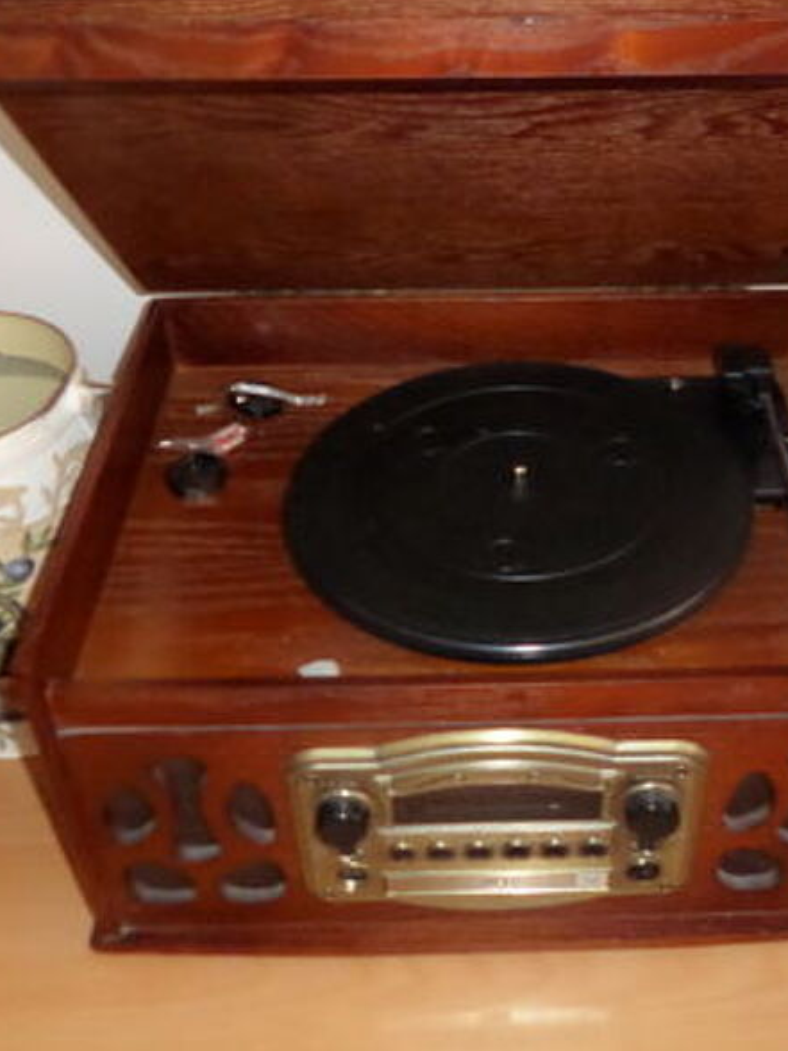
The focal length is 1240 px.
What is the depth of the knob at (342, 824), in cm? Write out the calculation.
Opposite edges: (342, 792), (342, 856)
Real size ≈ 3.4 cm
Size in the image = 856 − 792 = 64 px
Depth = focal length × real size / size in the image = 1240 × 3.4 / 64 = 65.9 cm
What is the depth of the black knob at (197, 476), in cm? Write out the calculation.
Opposite edges: (165, 476), (228, 476)
Real size ≈ 3.9 cm
Size in the image = 228 − 165 = 63 px
Depth = focal length × real size / size in the image = 1240 × 3.9 / 63 = 76.8 cm
